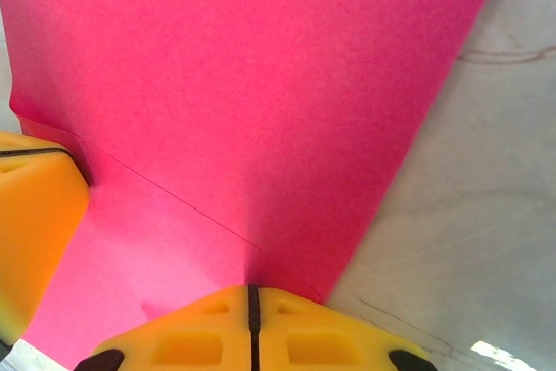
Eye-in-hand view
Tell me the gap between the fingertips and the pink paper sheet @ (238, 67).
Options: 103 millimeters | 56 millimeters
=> 56 millimeters
